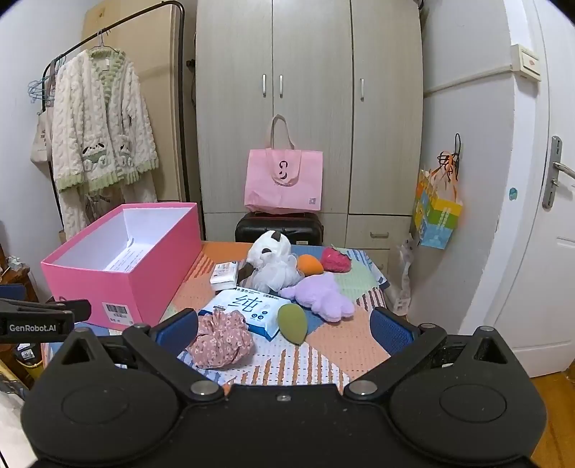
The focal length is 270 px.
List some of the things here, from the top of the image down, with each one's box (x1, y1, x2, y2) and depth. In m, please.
- white knit cardigan: [52, 49, 158, 238], 0.846 m
- pink tote bag: [244, 114, 323, 214], 1.064 m
- pink cardboard box: [41, 202, 202, 330], 0.513 m
- black suitcase: [235, 212, 323, 246], 1.057 m
- panda plush toy: [247, 230, 291, 269], 0.481 m
- red strawberry plush: [320, 247, 351, 273], 0.494 m
- orange plush toy: [297, 254, 324, 277], 0.476 m
- small white box: [210, 261, 238, 291], 0.428 m
- purple plush toy: [279, 272, 355, 322], 0.393 m
- green oval plush toy: [277, 304, 307, 345], 0.345 m
- pink floral scrunchie: [188, 309, 254, 369], 0.300 m

